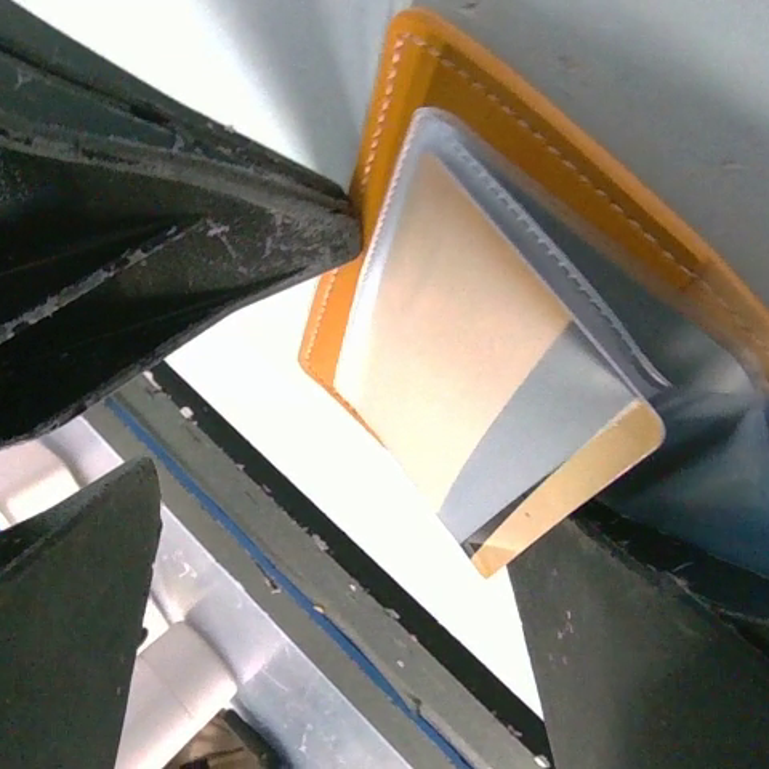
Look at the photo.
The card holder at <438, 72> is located 8.1 cm from the end effector's fingertips.
